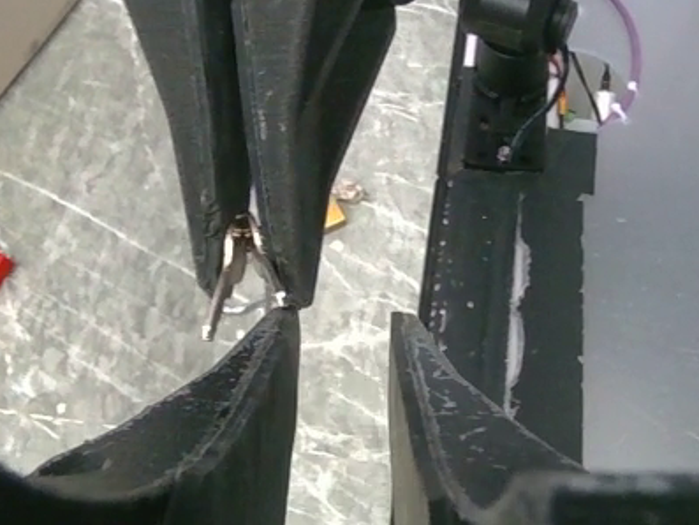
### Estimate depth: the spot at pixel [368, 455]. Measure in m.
about 0.544 m

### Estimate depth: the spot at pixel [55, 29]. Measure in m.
about 0.778 m

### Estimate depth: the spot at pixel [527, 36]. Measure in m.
about 0.571 m

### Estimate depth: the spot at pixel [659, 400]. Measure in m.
about 0.541 m

